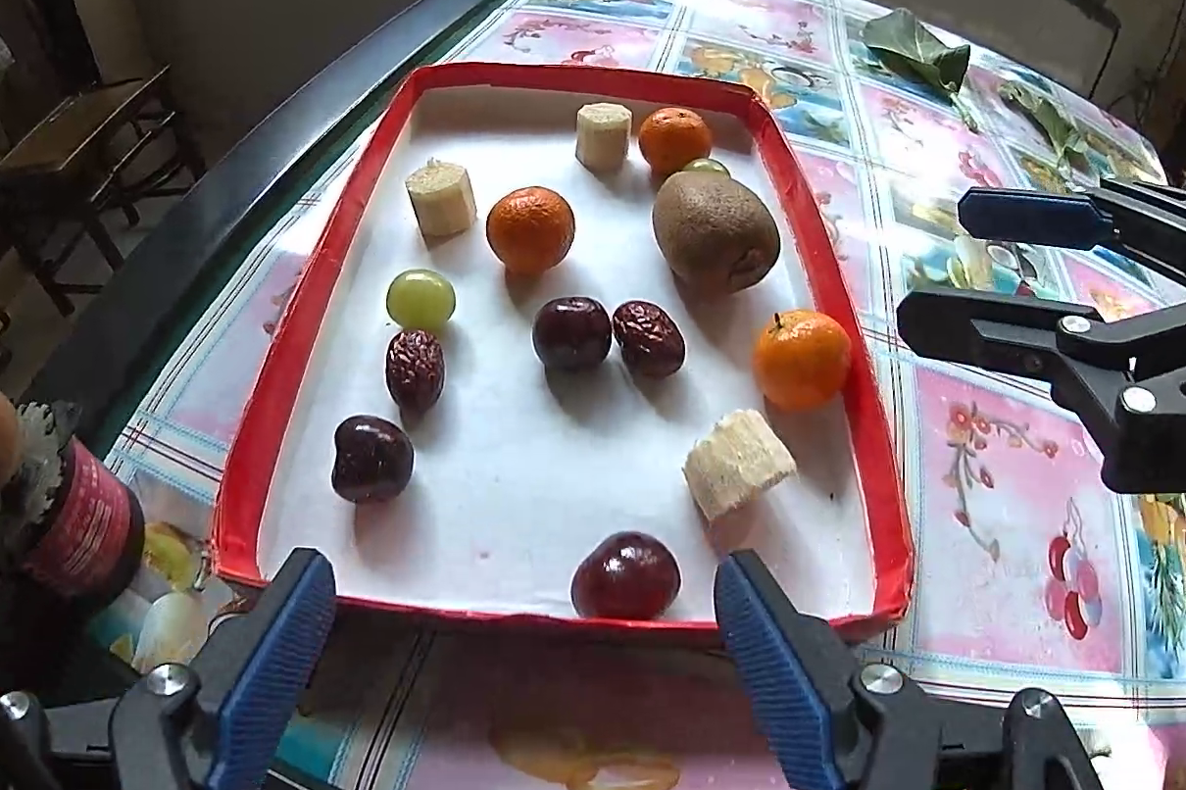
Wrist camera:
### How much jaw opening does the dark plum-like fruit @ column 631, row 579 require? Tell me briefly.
About 1.1 inches across.

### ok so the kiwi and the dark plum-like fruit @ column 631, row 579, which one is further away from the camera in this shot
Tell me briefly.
The kiwi, I'd say.

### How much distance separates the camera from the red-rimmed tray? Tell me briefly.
I'd say 7.8 inches.

